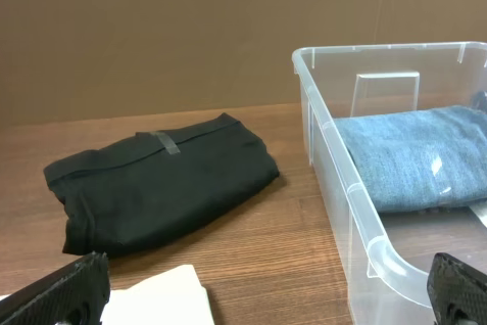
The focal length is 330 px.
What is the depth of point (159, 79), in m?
0.577
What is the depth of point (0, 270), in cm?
31.3
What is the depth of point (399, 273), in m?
0.148
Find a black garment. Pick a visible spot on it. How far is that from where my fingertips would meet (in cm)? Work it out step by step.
Where the fingertips would meet: pixel (268, 269), depth ≈ 9.5 cm
Black garment: pixel (140, 191), depth ≈ 34.5 cm
Ahead = object depth − fingertip depth = 34.5 − 9.5 = 25.0 cm
Right of the fingertips ≈ -13.6 cm
Down from the fingertips ≈ 0.7 cm
Straight-line distance = √(ahead² + right² + down²) = √(25.0² + (-13.6)² + 0.7²) = 28.5 cm
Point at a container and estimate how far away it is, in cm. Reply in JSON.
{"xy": [367, 80], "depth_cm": 46.7}
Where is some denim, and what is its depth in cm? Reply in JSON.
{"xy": [444, 156], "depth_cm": 34.5}
